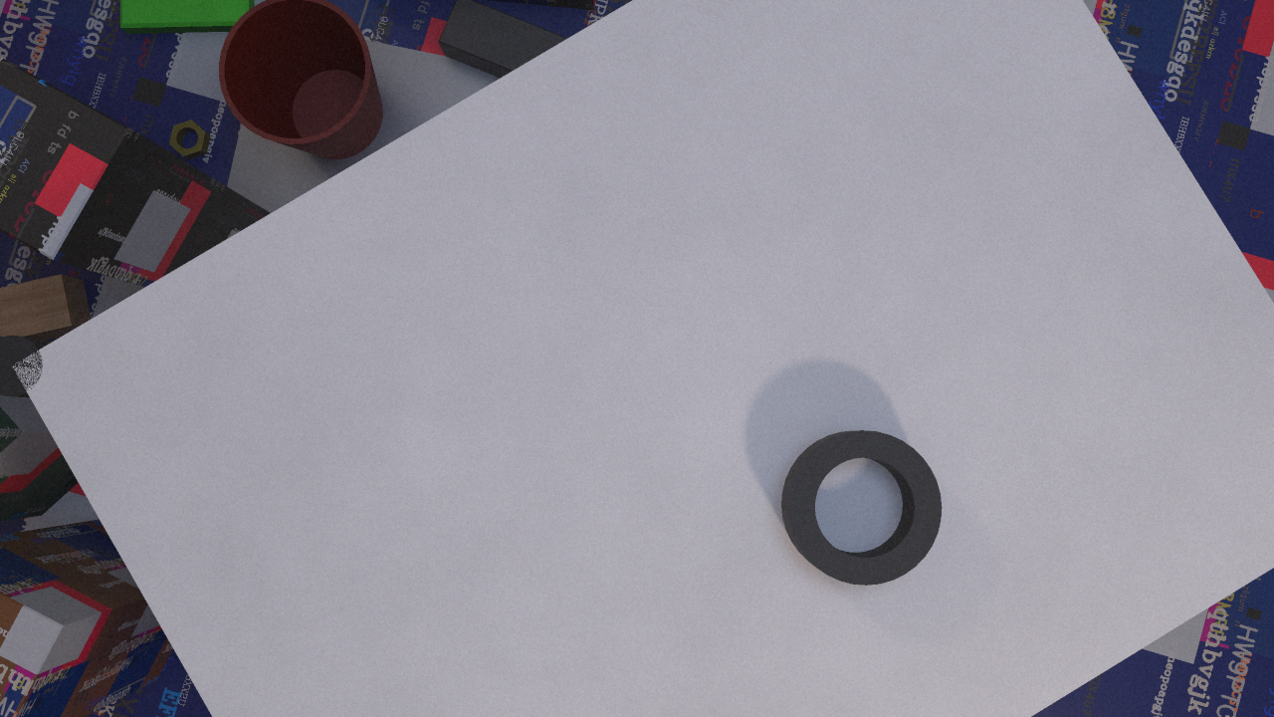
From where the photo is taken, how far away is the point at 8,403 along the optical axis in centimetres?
63.7

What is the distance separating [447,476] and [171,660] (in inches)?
15.79

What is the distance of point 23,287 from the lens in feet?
2.421

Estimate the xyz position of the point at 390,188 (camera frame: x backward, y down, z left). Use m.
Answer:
(-0.444, -0.058, 0.084)

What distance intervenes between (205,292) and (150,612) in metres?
0.300

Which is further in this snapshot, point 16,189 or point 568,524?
point 16,189

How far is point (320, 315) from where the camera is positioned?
0.441 metres

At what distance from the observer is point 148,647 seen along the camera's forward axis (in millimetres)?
704

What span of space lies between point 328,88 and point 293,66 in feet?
0.092

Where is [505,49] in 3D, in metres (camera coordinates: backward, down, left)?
(-0.745, -0.177, 0.075)

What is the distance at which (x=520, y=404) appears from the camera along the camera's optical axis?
44.0cm

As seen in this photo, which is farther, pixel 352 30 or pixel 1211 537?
pixel 352 30

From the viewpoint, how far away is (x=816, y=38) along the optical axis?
17.59 inches

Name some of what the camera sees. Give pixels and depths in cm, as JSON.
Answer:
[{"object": "cup", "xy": [302, 78], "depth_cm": 76.4}, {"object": "nut", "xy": [179, 136], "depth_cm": 76.7}]

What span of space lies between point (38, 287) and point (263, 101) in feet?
0.547

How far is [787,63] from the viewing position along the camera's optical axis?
17.57 inches

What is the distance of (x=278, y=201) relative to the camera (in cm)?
77.0

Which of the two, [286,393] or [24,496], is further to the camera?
[24,496]
